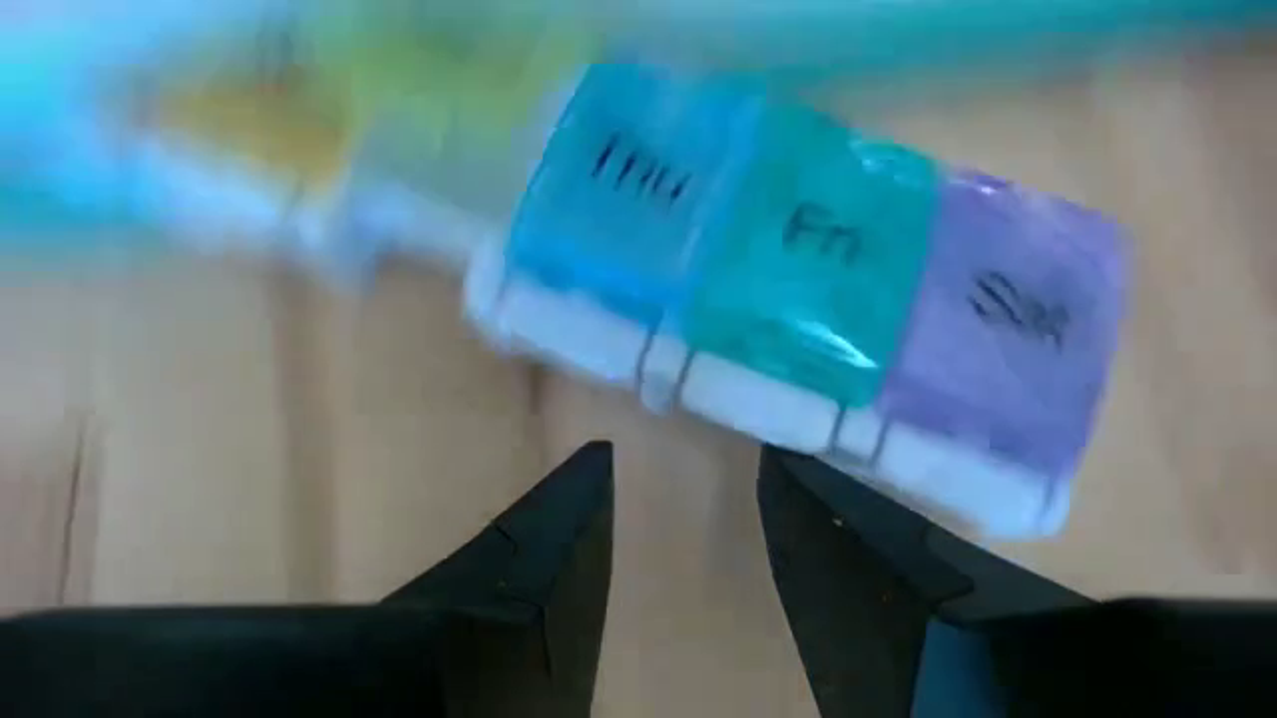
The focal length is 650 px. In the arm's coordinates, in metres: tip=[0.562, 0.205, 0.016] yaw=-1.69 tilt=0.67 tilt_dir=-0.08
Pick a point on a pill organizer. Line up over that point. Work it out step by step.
Pill organizer: pixel (799, 290)
Spot straight below the gripper: (693, 482)
Offset right in the image ≈ 0.015 m
Offset up in the image ≈ 0.025 m
Image right, in the arm's axes = (cos(yaw), sin(yaw)) = (cos(-1.69), sin(-1.69)) = (-0.119, -0.993)
Image up, in the arm's axes = (-sin(yaw), cos(yaw)) = (0.993, -0.119)
Move = offset right × image right + offset up × image up = 0.015 × (-0.119, -0.993) + 0.025 × (0.993, -0.119) = (0.023, -0.018) m
New position = tip + move = (0.562, 0.205) + (0.023, -0.018) = (0.585, 0.187) m
Distance to move = √(0.023² + (-0.018)²) = 0.029 m
Lined up already (within 0.02 m)? 0.029 ≥ 0.02, so no
